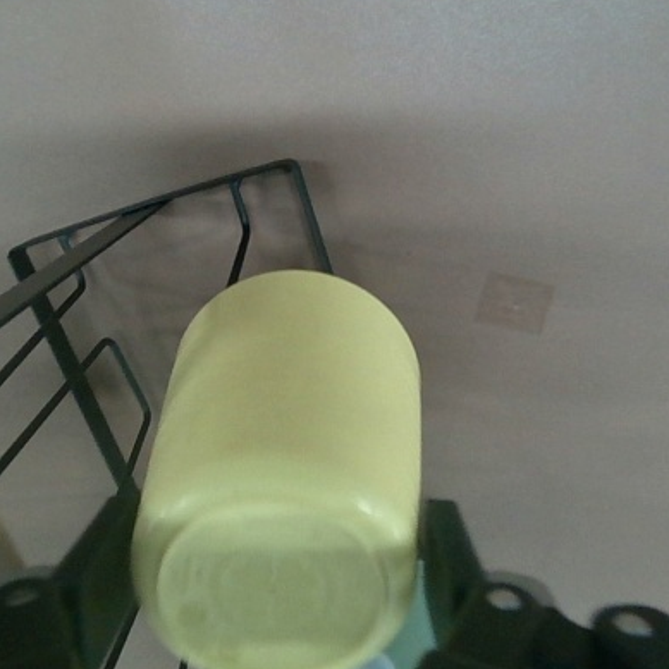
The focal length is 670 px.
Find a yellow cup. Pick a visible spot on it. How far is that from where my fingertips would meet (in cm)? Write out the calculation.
Where the fingertips would meet: at (287, 528), depth ~ 16.4 cm
Yellow cup: at (276, 554), depth ~ 12.6 cm
Forward = object depth - fingertip depth = 12.6 - 16.4 = -3.8 cm
Right of the fingertips ~ 0.0 cm
Down from the fingertips ~ -0.9 cm
Total distance = sqrt(forward**2 + right**2 + down**2) = sqrt((-3.8)**2 + 0.0**2 + (-0.9)**2) = 3.9 cm
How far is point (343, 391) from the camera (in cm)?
14.9
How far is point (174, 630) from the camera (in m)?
0.132
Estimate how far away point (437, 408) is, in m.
0.309
